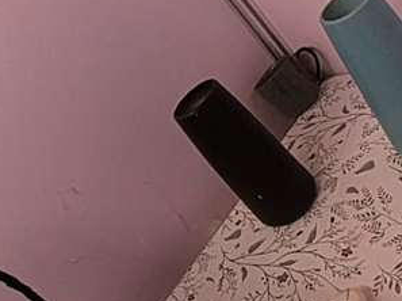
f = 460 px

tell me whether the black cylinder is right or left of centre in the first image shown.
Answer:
Right
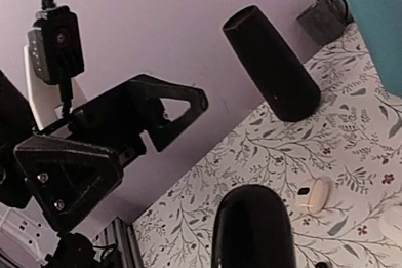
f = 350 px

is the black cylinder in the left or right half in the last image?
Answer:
Right
